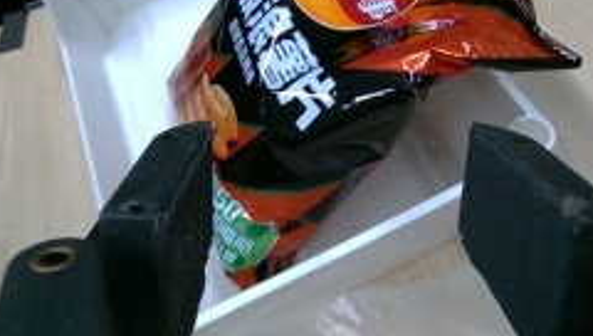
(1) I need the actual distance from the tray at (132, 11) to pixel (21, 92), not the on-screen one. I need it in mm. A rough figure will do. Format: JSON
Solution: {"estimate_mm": 105}
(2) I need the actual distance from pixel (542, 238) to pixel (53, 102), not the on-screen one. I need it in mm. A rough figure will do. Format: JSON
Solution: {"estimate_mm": 383}
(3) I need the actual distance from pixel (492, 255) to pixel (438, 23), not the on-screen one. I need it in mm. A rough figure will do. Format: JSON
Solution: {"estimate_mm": 128}
